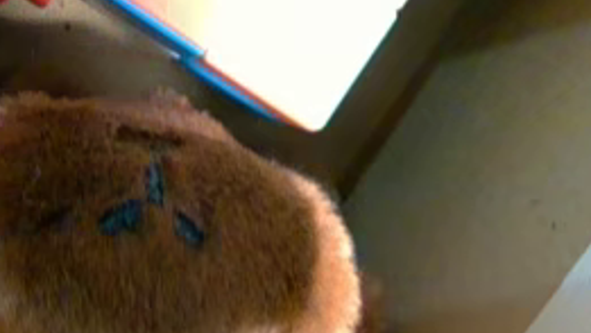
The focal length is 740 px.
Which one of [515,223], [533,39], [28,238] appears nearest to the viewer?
[28,238]

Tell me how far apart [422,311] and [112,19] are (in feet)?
0.304

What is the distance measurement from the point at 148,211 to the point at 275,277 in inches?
0.67

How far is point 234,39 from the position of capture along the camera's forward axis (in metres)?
0.126

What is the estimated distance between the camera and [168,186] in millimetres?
89

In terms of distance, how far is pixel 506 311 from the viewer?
0.109 metres

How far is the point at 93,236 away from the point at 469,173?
0.080 meters

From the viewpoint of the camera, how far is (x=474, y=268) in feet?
0.404

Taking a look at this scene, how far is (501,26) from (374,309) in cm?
6.7

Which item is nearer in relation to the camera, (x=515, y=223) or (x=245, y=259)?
(x=245, y=259)

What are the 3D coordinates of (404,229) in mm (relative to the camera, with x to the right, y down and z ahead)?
(21, 13, 151)

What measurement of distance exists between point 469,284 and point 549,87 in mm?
38

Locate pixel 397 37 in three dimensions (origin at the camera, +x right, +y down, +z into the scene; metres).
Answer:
(0.022, -0.029, 0.182)

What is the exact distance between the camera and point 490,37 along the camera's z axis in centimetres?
16.5

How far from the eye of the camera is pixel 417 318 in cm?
12.7

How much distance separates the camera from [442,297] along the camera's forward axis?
0.410ft

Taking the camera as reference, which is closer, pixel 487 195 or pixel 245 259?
pixel 245 259

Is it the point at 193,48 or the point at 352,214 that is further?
the point at 352,214

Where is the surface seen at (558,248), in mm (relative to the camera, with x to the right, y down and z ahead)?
(35, 12, 109)

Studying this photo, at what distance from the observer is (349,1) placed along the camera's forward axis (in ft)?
0.426

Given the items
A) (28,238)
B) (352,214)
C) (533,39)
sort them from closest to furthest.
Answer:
(28,238) → (533,39) → (352,214)

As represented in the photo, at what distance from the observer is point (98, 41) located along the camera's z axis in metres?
0.166

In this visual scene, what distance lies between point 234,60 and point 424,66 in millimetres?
70
